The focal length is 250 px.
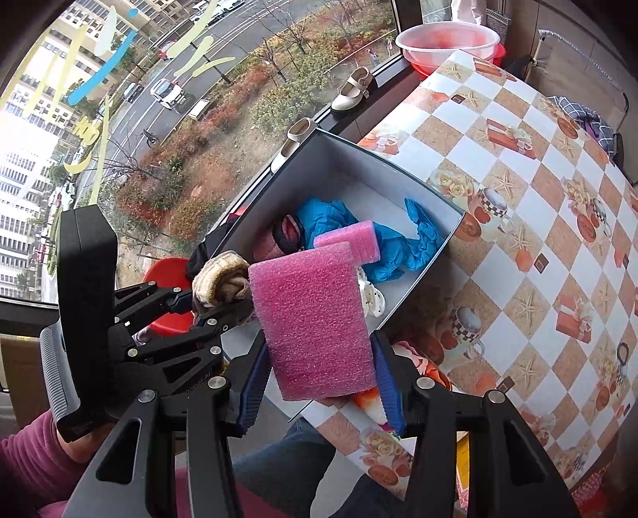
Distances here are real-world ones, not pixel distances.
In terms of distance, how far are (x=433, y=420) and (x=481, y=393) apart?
0.287 m

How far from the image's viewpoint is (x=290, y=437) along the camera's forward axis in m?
0.437

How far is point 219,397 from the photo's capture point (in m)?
0.067

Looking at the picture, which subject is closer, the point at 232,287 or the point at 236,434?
the point at 236,434

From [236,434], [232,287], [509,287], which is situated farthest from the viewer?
[509,287]

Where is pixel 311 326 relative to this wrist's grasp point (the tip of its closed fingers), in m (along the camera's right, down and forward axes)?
(-0.006, -0.013, -0.022)

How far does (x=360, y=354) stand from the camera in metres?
0.107

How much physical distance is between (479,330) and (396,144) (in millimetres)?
294

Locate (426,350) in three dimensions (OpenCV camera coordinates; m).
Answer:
(0.133, 0.099, 0.282)

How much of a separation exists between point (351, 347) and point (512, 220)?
31.6 cm

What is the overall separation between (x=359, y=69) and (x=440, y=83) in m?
0.557

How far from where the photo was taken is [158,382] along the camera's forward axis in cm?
10.1

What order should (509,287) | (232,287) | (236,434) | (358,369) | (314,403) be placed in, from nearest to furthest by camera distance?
(236,434) < (358,369) < (232,287) < (509,287) < (314,403)

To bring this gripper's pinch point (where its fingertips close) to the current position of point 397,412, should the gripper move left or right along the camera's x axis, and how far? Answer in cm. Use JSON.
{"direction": "right", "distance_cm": 2.3}

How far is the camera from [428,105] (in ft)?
1.051

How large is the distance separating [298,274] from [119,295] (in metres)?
0.163

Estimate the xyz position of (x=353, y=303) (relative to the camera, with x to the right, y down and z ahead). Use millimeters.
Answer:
(14, 14, 107)

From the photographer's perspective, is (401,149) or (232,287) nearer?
(232,287)

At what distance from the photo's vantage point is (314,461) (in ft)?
1.190

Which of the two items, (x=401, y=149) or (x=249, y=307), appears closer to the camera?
(x=249, y=307)

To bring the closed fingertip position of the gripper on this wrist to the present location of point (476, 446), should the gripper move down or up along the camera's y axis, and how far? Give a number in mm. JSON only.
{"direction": "down", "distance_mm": 17}

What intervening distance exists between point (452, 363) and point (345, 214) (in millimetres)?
237

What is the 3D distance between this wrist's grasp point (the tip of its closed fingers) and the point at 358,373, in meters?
0.029

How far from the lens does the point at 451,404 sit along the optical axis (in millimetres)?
60

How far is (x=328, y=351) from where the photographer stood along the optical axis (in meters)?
0.107

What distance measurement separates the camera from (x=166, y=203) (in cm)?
115.3

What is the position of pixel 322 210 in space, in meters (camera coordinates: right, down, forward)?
(0.001, -0.076, 0.292)
